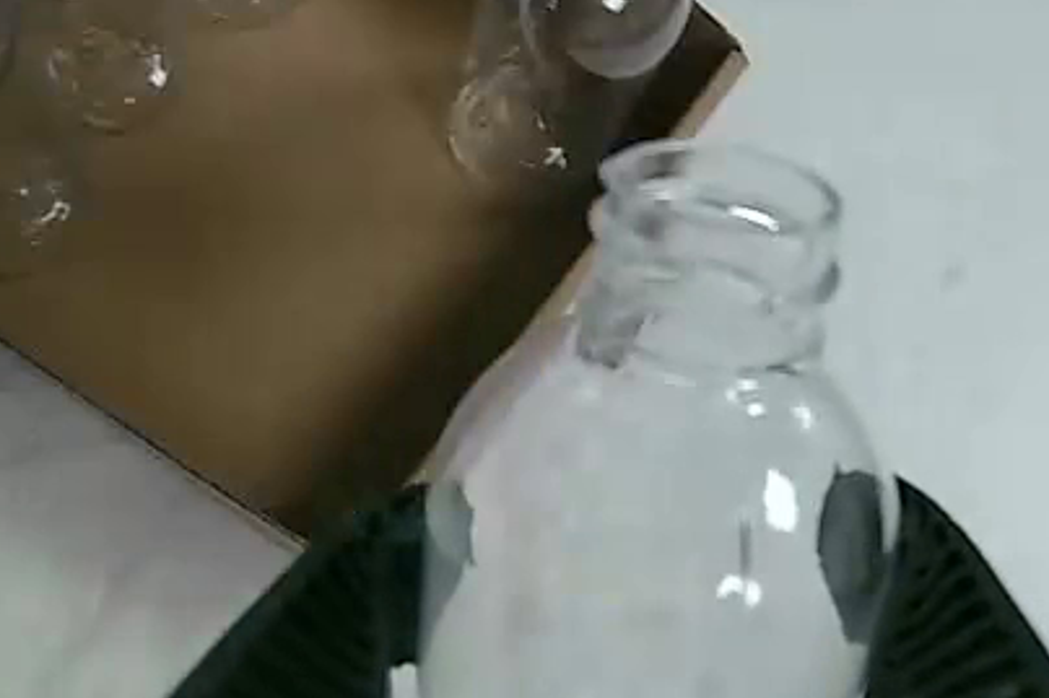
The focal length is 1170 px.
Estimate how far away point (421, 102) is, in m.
0.324
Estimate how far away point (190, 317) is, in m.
0.291
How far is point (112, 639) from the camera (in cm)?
26.6
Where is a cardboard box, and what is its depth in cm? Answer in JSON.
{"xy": [284, 289], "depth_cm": 30.0}
